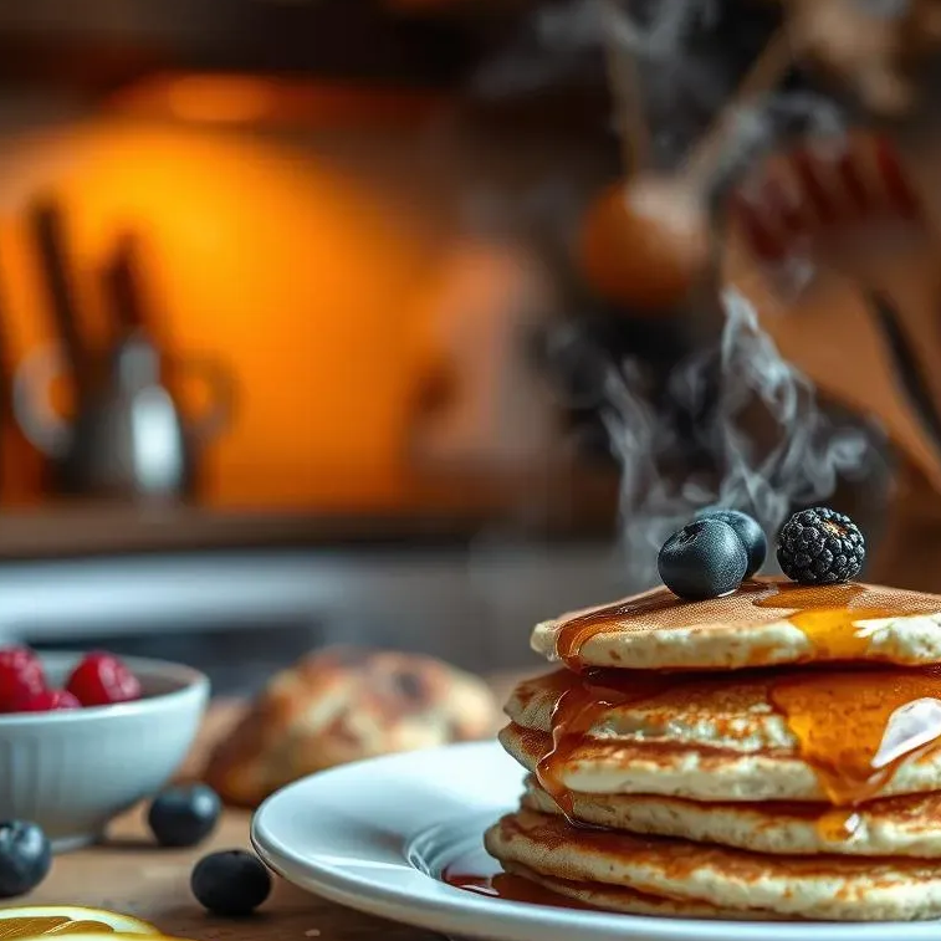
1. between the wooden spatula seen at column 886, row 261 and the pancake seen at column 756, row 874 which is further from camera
the wooden spatula
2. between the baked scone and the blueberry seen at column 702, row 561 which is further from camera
the baked scone
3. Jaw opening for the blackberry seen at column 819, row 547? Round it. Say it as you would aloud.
two centimetres
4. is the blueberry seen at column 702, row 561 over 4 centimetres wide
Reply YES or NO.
NO
